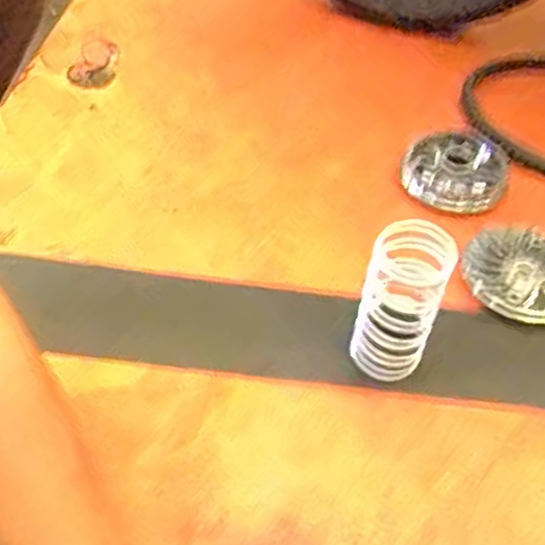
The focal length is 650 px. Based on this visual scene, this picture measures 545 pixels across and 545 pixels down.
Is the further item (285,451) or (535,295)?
(535,295)

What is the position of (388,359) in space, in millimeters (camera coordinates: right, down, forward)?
(93, 70, 520)

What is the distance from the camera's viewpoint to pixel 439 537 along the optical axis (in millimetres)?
451

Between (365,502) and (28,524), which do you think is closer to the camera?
(28,524)

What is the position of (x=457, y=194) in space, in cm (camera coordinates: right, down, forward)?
(19.3, -8.2, 68.0)

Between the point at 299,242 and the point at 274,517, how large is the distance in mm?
455

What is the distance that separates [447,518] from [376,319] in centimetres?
15.3

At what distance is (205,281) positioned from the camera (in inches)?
24.03

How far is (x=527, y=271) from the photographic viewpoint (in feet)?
1.929

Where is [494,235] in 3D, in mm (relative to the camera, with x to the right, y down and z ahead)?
(223, -37, 651)

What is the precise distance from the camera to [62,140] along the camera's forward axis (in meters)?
0.730

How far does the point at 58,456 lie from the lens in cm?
26.1

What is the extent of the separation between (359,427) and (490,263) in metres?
0.220

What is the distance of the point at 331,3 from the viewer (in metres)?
0.917

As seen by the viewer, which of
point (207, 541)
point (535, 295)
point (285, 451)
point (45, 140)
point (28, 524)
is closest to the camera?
point (28, 524)

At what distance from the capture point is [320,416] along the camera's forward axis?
1.643 ft

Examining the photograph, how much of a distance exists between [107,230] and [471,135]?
0.417m

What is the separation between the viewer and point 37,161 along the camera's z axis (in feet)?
2.357

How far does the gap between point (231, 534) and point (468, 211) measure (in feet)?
1.315

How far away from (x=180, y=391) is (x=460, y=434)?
0.724 ft

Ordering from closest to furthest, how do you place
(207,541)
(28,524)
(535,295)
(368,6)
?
(28,524) → (207,541) → (535,295) → (368,6)

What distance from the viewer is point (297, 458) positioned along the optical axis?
19.00 inches

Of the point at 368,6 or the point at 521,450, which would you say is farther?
the point at 368,6
